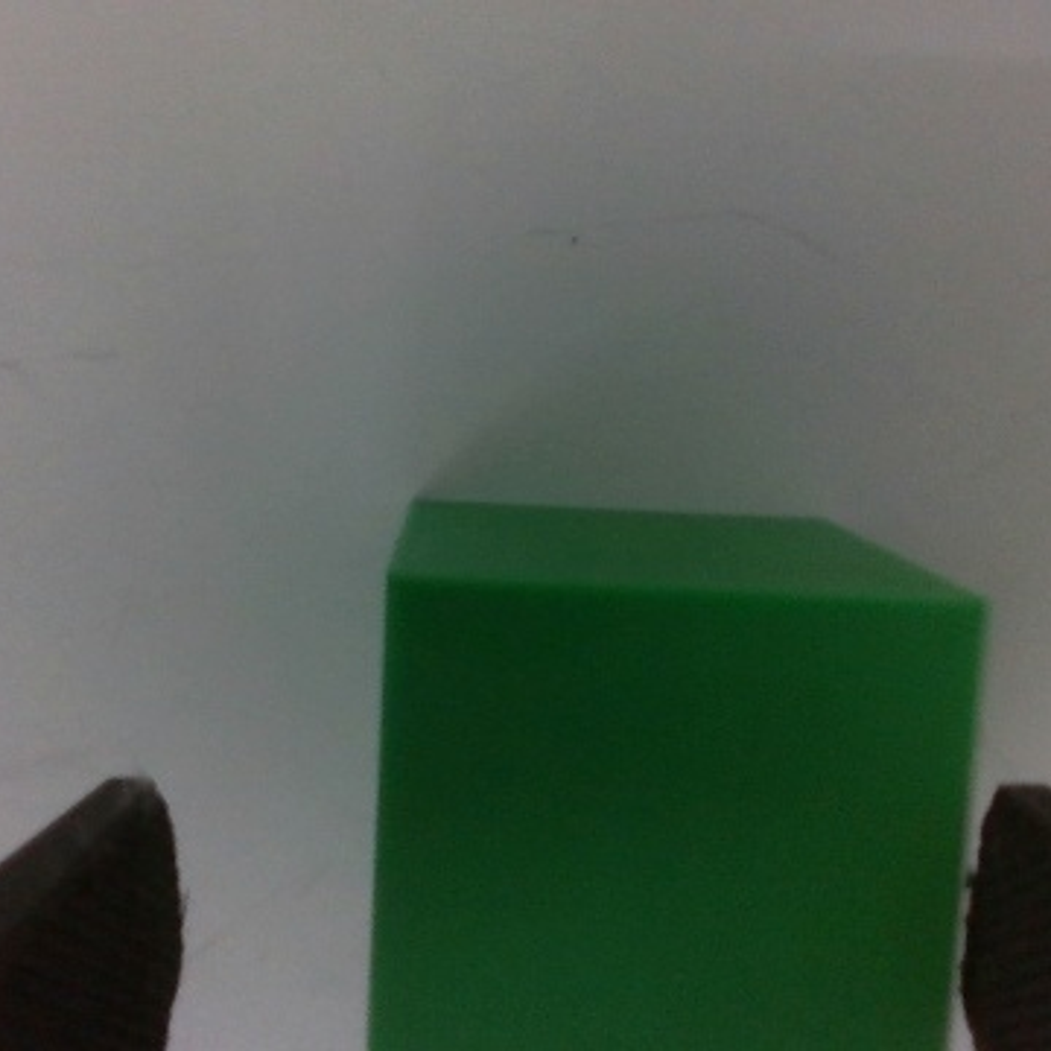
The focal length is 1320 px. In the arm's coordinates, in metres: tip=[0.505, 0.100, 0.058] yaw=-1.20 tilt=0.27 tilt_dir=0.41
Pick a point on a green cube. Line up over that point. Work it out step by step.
Green cube: pixel (678, 775)
Spot straight below the gripper: (576, 874)
Offset right in the image ≈ 0.008 m
Offset up in the image ≈ 0.011 m
Image right, in the arm's axes = (cos(yaw), sin(yaw)) = (cos(-1.20), sin(-1.20)) = (0.362, -0.932)
Image up, in the arm's axes = (-sin(yaw), cos(yaw)) = (0.932, 0.362)
Move = offset right · image right + offset up · image up = 0.008 · (0.362, -0.932) + 0.011 · (0.932, 0.362) = (0.013, -0.003) m
New position = tip + move = (0.505, 0.100) + (0.013, -0.003) = (0.518, 0.097) m
Distance to move = √(0.013² + (-0.003)²) = 0.013 m
Lined up before the move (within 0.02 m)? 0.013 < 0.02, so yes
